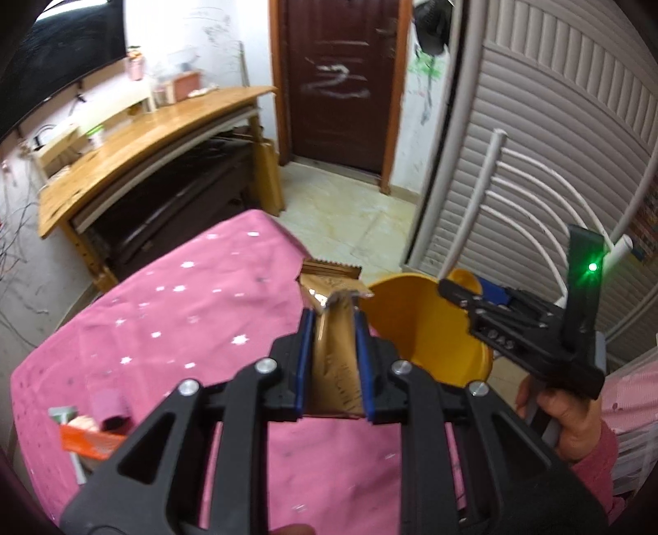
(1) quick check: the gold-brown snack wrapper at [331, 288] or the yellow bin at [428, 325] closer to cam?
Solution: The gold-brown snack wrapper
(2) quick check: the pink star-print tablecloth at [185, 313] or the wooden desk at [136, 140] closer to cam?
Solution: The pink star-print tablecloth
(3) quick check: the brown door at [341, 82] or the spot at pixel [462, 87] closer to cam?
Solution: The spot at pixel [462, 87]
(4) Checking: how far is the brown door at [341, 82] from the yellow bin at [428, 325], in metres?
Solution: About 1.54 metres
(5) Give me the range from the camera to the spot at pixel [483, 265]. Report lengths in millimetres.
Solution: About 899 millimetres
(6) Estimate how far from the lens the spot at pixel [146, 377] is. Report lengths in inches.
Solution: About 7 inches
